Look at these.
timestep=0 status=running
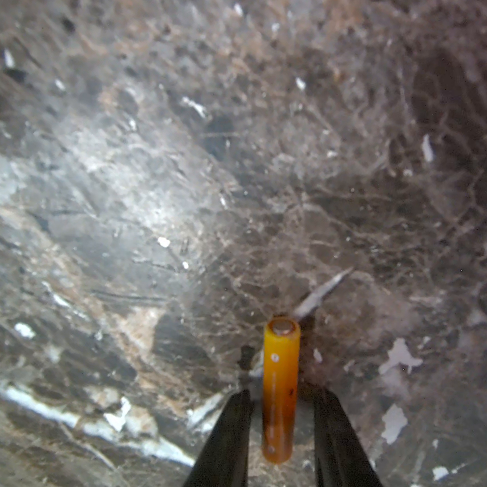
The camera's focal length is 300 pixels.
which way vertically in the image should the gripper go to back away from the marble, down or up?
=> down
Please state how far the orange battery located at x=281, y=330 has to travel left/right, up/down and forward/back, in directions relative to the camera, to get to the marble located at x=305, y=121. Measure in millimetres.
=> right 6 millimeters, up 51 millimeters and back 10 millimeters
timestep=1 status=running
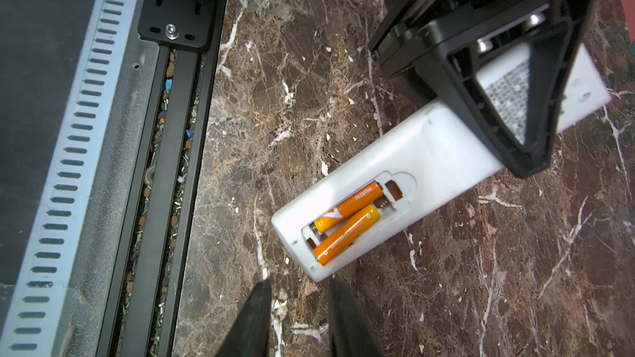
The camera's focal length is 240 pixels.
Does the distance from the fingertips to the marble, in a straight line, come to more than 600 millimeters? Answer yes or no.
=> no
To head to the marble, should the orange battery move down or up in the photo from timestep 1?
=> down
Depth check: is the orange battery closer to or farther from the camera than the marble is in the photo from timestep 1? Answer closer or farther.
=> closer
